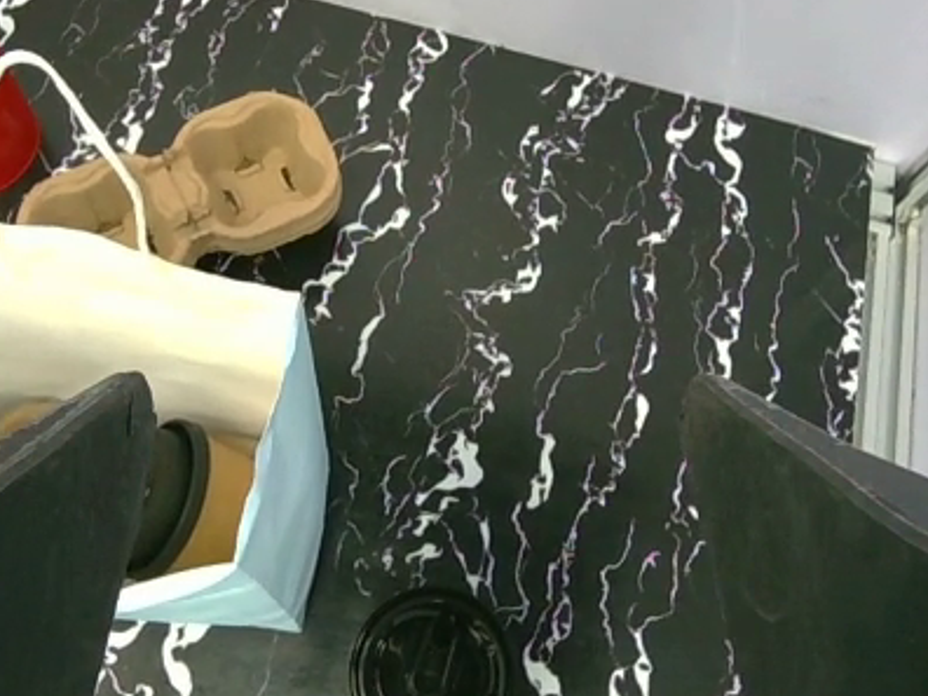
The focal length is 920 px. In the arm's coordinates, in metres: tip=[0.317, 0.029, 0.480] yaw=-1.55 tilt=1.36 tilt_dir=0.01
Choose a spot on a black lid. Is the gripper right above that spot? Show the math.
Black lid: at (430, 662)
Where the gripper would land: (377, 653)
Offset right in the image ≈ 0.029 m
Offset up in the image ≈ -0.004 m
Image right, in the arm's axes = (cos(yaw), sin(yaw)) = (cos(-1.55), sin(-1.55)) = (0.021, -1.000)
Image up, in the arm's axes = (-sin(yaw), cos(yaw)) = (1.000, 0.021)
Move = offset right * image right + offset up * image up = 0.029 * (0.021, -1.000) + (-0.004) * (1.000, 0.021) = (-0.003, -0.029) m
New position = tip + move = (0.317, 0.029) + (-0.003, -0.029) = (0.314, 0.000) m
Distance to move = sqrt((-0.003)^2 + (-0.029)^2) = 0.029 m
Lined up (within 0.02 m)? 0.029 >= 0.02, so no
